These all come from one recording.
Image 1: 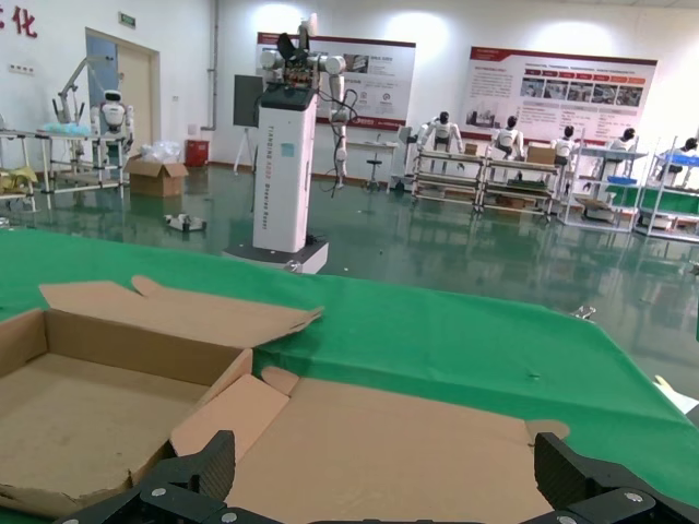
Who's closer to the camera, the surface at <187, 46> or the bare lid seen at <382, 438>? That's the bare lid seen at <382, 438>.
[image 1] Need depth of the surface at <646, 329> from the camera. Maybe 2.85 metres.
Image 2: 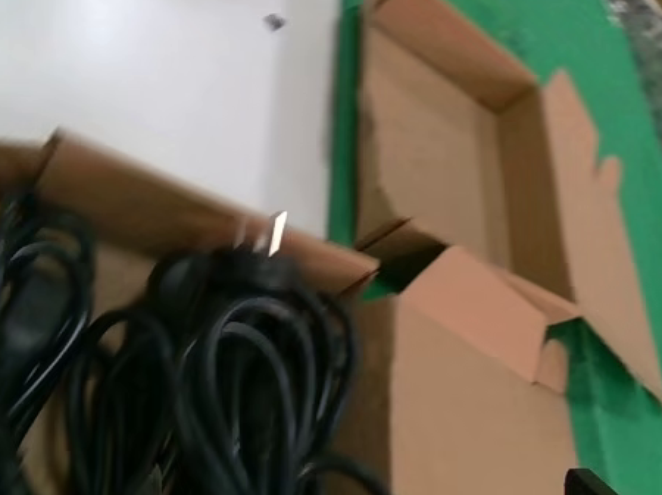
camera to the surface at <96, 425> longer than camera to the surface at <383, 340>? no
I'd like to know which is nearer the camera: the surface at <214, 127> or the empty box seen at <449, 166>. The surface at <214, 127> is in front.
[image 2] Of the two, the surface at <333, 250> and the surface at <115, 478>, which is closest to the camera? The surface at <115, 478>, I think.
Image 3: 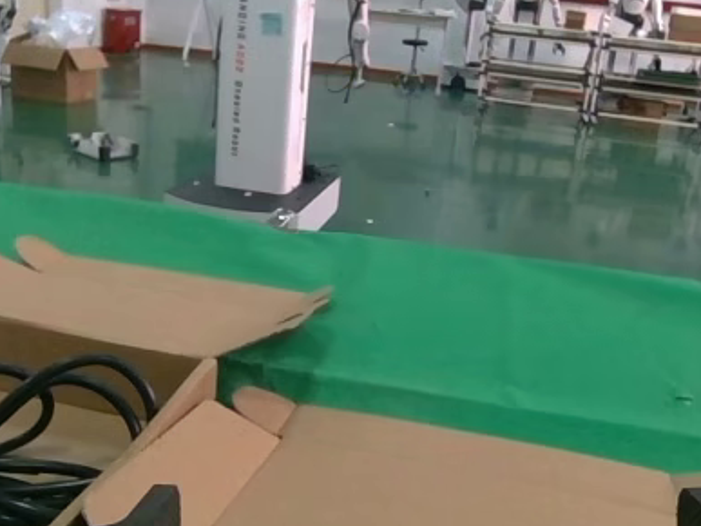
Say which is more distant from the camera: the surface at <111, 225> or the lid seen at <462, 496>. The farther one is the surface at <111, 225>.
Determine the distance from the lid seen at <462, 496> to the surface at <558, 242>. roughly 3.07 metres
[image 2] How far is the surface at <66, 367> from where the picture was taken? The depth is 0.23 metres.
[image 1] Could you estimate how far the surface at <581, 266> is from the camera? It's roughly 4.06 metres from the lens.
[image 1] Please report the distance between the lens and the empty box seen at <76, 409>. It's 0.40 metres away.
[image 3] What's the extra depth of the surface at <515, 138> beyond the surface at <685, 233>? 1.63 metres, approximately.
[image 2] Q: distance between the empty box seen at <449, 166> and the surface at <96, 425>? I get 0.36 metres.
